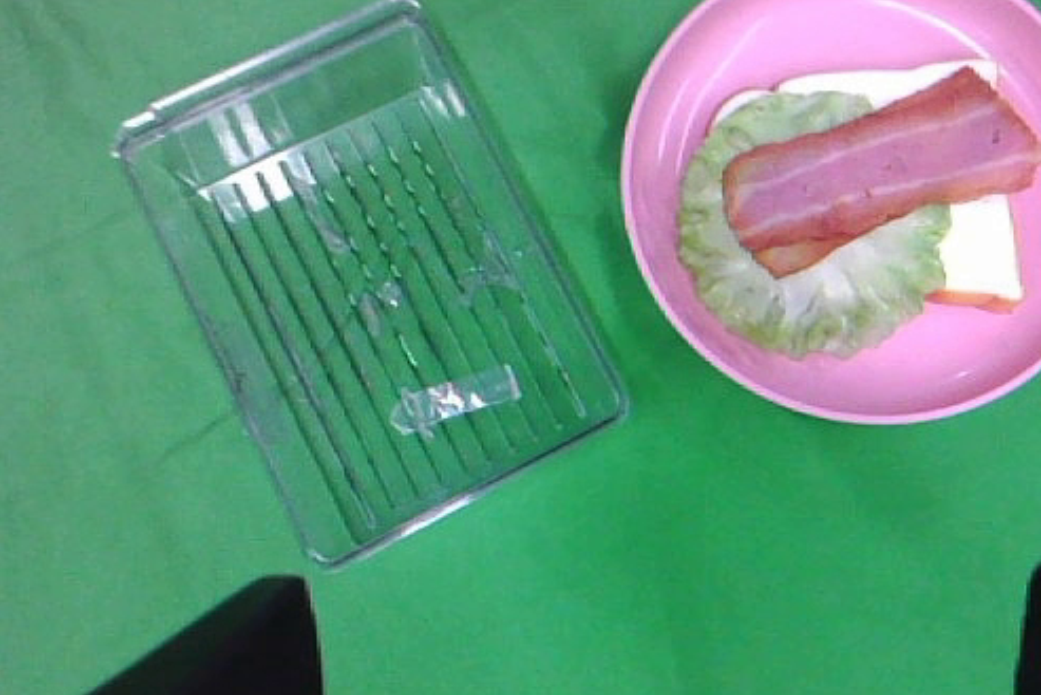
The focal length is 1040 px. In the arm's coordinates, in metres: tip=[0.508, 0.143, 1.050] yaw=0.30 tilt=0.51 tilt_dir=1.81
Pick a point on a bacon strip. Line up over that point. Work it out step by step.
Bacon strip: at (951, 142)
Spot straight below the gripper: (623, 552)
Gap right in the picture ~ 0.133 m
Gap up in the picture ~ 0.171 m
Picture right, in the arm's axes = (cos(yaw), sin(yaw)) = (cos(0.30), sin(0.30)) = (0.955, 0.296)
Picture up, in the arm's axes = (-sin(yaw), cos(yaw)) = (-0.296, 0.955)
Move = gap right * picture right + gap up * picture up = 0.133 * (0.955, 0.296) + 0.171 * (-0.296, 0.955) = (0.076, 0.203) m
Goal = tip + move = (0.508, 0.143) + (0.076, 0.203) = (0.584, 0.346) m
Length of the move = sqrt(0.076**2 + 0.203**2) = 0.217 m
Already lined up (within 0.02 m)? 0.217 >= 0.02, so no
